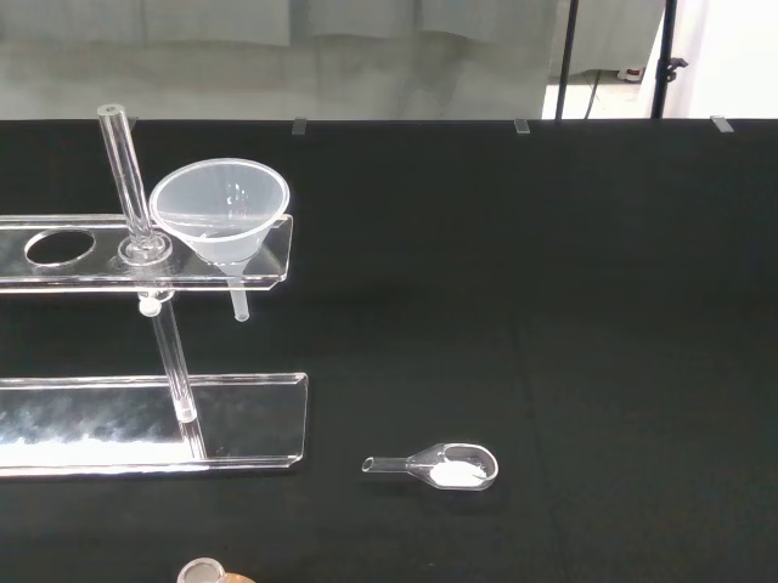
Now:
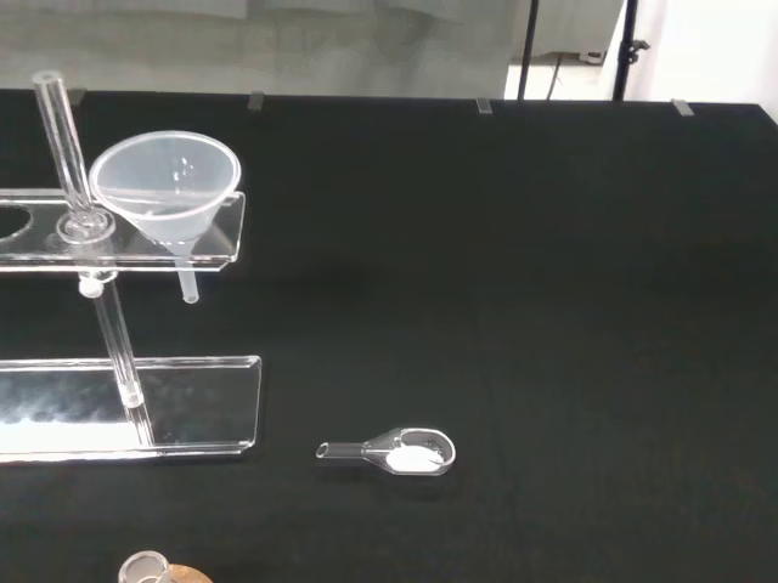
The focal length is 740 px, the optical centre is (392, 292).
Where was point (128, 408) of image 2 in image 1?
[182, 423]
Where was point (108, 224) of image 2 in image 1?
[166, 246]
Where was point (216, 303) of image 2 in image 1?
[267, 320]
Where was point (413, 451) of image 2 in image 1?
[457, 466]
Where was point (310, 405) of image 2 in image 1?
[355, 420]
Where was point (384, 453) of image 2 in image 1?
[428, 468]
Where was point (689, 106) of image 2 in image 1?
[729, 122]
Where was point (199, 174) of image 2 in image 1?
[251, 198]
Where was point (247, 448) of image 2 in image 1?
[295, 462]
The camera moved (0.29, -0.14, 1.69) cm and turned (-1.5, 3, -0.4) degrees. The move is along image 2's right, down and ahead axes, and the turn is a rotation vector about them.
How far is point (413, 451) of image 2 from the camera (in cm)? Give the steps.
Same point in image 1: (457, 466)
Lens distortion: small
Corrected for the turn = (457, 466) rotated by (1.5, -3, 0.4) degrees = (417, 445)
Disparity in y = 445 - 451 = -6 px, too small to triangulate
Depth ≈ 57.7 cm
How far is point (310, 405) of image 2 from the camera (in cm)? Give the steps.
Same point in image 1: (355, 420)
Lens distortion: small
Corrected for the turn = (355, 420) rotated by (1.5, -3, 0.4) degrees = (315, 400)
Disparity in x = 315 - 310 = 5 px, too small to triangulate
Depth ≈ 61.5 cm
